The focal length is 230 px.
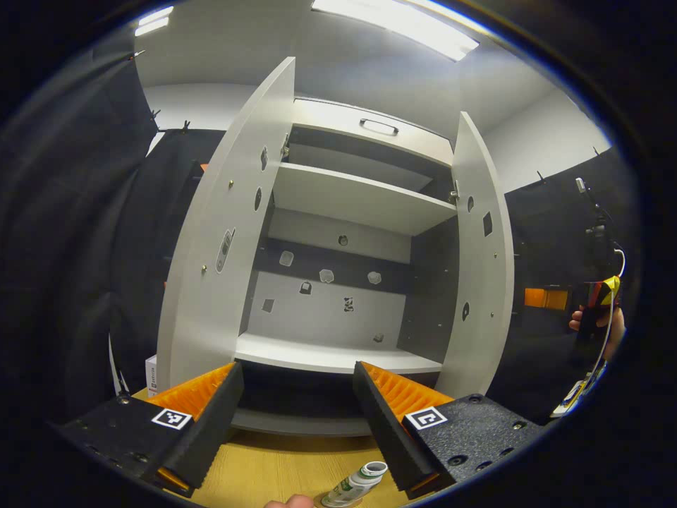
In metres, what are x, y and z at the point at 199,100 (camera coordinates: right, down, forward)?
(-0.992, -1.378, 1.094)

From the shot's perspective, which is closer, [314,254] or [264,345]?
[264,345]

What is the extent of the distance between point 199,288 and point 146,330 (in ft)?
2.900

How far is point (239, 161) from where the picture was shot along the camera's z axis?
0.682ft

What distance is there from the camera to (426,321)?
24.05 inches

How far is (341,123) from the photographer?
55.1 centimetres

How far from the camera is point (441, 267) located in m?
0.604

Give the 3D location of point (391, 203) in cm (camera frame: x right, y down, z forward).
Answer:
(15.1, -15.7, 60.1)

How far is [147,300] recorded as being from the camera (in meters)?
0.667

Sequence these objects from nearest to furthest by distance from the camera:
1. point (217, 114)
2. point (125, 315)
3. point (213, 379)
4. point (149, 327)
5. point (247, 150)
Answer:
point (213, 379)
point (247, 150)
point (125, 315)
point (149, 327)
point (217, 114)

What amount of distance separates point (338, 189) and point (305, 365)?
1.570 feet

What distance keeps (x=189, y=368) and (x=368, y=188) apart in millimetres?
544

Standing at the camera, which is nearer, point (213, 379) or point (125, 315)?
point (213, 379)

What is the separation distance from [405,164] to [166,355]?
0.754 metres

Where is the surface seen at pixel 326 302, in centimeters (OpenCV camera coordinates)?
(-3.7, 17.7, 71.1)

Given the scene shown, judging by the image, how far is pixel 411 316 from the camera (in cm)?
70.3

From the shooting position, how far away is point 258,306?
0.659m

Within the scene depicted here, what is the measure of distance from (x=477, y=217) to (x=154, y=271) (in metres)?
1.137

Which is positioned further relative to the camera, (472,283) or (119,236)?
(119,236)

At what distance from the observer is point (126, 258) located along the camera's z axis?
60.3 cm

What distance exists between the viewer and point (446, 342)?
48.6 cm

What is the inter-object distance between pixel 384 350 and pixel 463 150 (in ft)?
2.443

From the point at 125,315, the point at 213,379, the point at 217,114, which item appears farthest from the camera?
the point at 217,114
